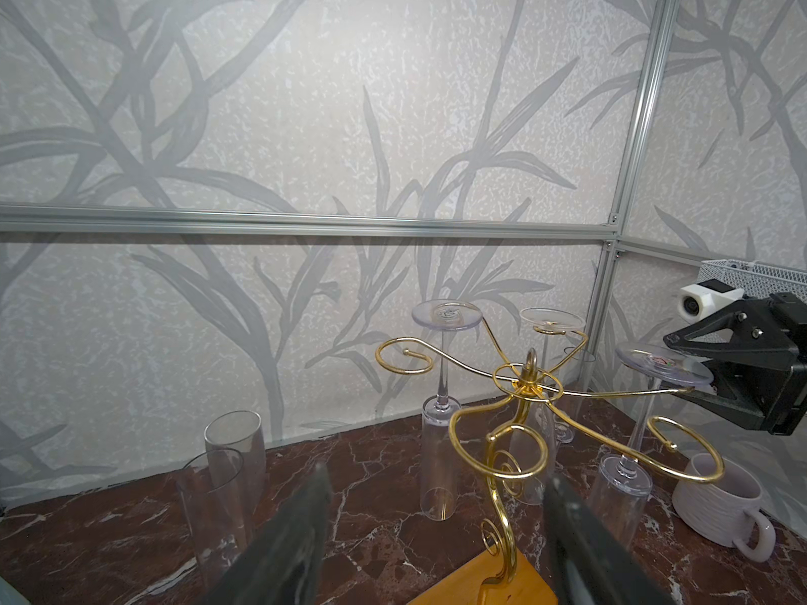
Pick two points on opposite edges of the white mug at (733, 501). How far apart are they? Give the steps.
Real span ≈ 12.1 cm
Edges: (711, 541), (750, 472)
Apparent span = √((750 - 711)² + (541 - 472)²) = 79 px
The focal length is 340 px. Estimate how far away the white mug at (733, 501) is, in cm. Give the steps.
Depth = focal length × real span / apparent span = 340 × 12.1 / 79 = 52.1 cm
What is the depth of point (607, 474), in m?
0.315
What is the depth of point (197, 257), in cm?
52.7
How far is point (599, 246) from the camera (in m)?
0.896
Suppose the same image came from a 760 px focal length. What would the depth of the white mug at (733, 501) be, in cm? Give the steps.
Depth = focal length × real span / apparent span = 760 × 12.1 / 79 = 116.4 cm
